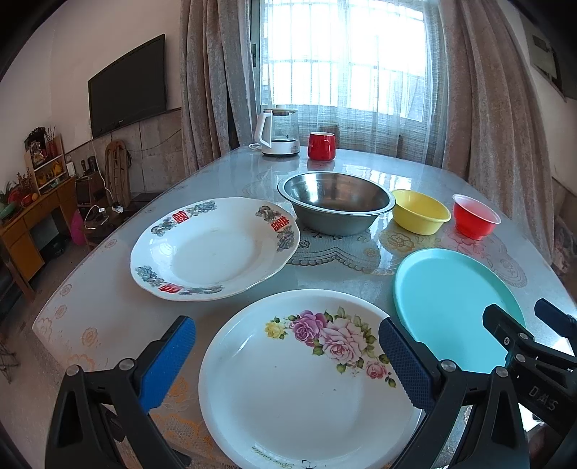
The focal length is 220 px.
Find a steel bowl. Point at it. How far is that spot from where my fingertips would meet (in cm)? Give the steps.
Where the fingertips would meet: at (286, 309), depth ≈ 13.1 cm
Steel bowl: at (337, 204), depth ≈ 36.8 cm
Forward = object depth − fingertip depth = 36.8 − 13.1 = 23.7 cm
Right of the fingertips ≈ 8.8 cm
Down from the fingertips ≈ -11.6 cm
Total distance = √(forward² + right² + down²) = √(23.7² + 8.8² + (-11.6)²) = 27.8 cm
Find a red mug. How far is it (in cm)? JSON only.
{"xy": [321, 142], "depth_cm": 60.5}
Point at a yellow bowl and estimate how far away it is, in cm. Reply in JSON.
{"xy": [415, 219], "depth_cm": 28.9}
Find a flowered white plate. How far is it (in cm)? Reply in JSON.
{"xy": [215, 248], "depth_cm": 26.5}
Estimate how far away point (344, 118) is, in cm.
98.0
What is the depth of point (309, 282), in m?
0.23
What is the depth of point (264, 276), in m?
0.19
